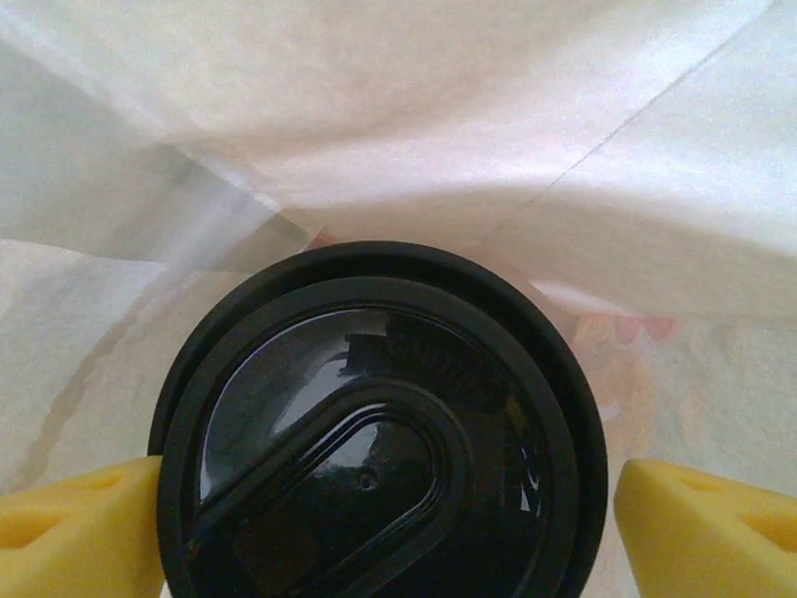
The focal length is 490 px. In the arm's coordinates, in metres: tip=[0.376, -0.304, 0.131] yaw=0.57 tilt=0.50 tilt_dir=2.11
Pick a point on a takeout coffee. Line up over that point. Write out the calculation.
Takeout coffee: at (375, 436)
Spot straight below the gripper: (398, 481)
Error right in the picture ~ -0.004 m
Error up in the picture ~ 0.011 m
Picture right, in the arm's axes = (cos(yaw), sin(yaw)) = (cos(0.57), sin(0.57)) = (0.842, 0.540)
Picture up, in the arm's axes = (-sin(yaw), cos(yaw)) = (-0.540, 0.842)
Move = error right * picture right + error up * picture up = -0.004 * (0.842, 0.540) + 0.011 * (-0.540, 0.842) = (-0.009, 0.007) m
Goal = tip + move = (0.376, -0.304) + (-0.009, 0.007) = (0.367, -0.297) m
Length of the move = sqrt((-0.009)**2 + 0.007**2) = 0.011 m
Lined up already (within 0.02 m)? 0.011 < 0.02, so yes
